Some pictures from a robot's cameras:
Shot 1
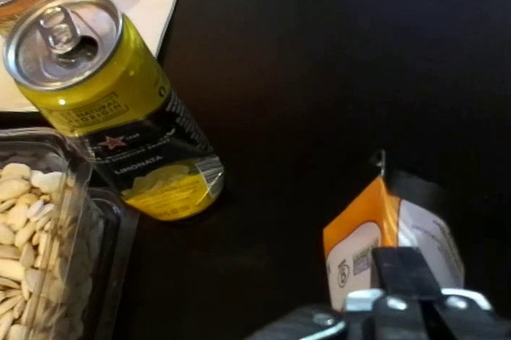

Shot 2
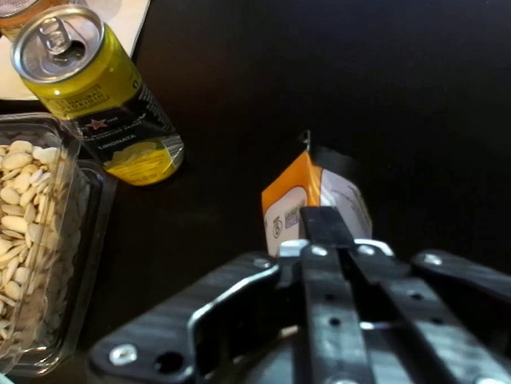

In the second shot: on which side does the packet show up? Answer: right
